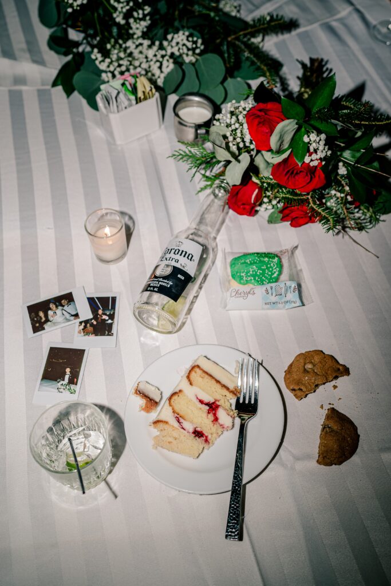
The white ceramic plate is roughly 7 inches across.
The estimated width of the slice of layered cake is 3 inches.
From the camera's viewpoint, the closer of the packaged frosted cookie near 263,281 and the white ceramic plate is the white ceramic plate.
The longest visible dimension of the packaged frosted cookie near 263,281 is 5 inches.
At full length, the slice of layered cake measures close to 4 inches.
In the real world, the longest dimension of the silver fork is about 8 inches.
The range from the camera to the slice of layered cake is 21 inches.
